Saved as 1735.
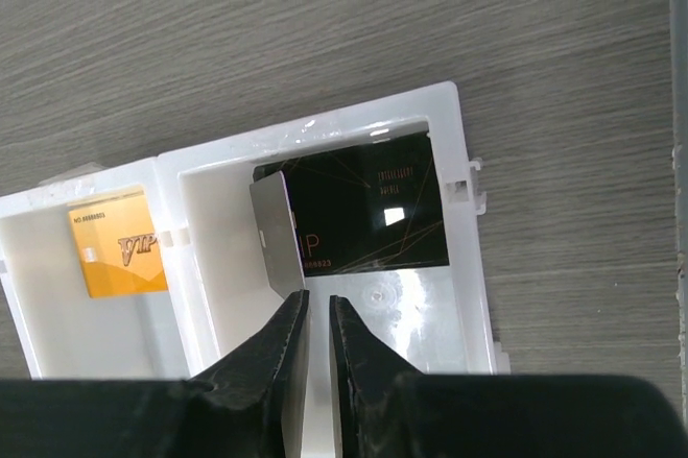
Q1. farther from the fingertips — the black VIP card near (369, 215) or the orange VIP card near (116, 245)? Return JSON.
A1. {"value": "orange VIP card"}

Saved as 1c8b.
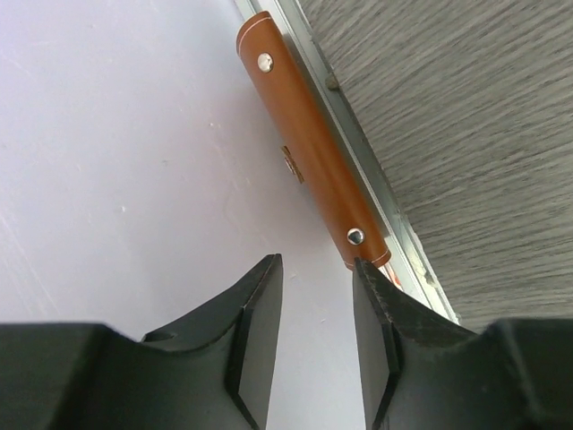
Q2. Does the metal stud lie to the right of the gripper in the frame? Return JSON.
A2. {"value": true}

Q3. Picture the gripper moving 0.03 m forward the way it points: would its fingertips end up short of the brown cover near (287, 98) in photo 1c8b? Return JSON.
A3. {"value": true}

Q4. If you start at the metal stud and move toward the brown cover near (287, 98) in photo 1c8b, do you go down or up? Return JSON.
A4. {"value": "up"}

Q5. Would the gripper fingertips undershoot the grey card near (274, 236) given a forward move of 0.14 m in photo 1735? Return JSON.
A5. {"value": false}

